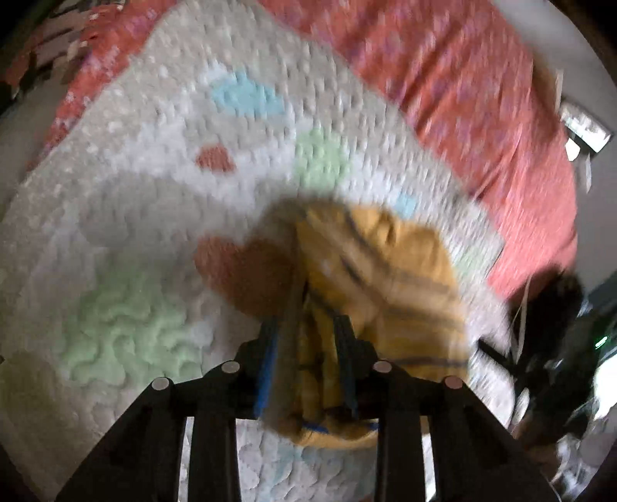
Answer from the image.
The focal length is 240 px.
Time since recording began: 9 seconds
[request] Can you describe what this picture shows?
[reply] Black gripper fingers reach toward a crumpled yellow cloth with dark stripes, lying on a pale quilted cover with colored shapes, with a red patterned fabric behind it.
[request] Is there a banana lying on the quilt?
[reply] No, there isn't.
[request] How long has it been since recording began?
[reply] 9 seconds.
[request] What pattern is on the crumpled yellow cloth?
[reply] Dark stripes.
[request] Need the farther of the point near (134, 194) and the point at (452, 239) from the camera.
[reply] The point at (452, 239).
